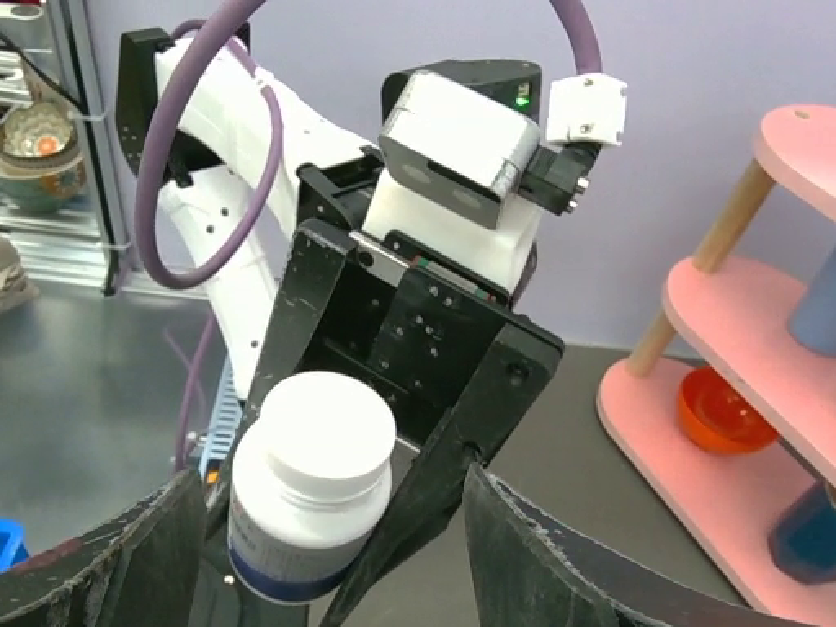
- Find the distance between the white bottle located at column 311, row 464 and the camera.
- 0.170 m
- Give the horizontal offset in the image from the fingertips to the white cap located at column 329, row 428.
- 0.003 m left
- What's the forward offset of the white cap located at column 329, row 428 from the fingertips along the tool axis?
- 0.028 m
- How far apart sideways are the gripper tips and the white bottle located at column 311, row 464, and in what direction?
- 0.007 m left
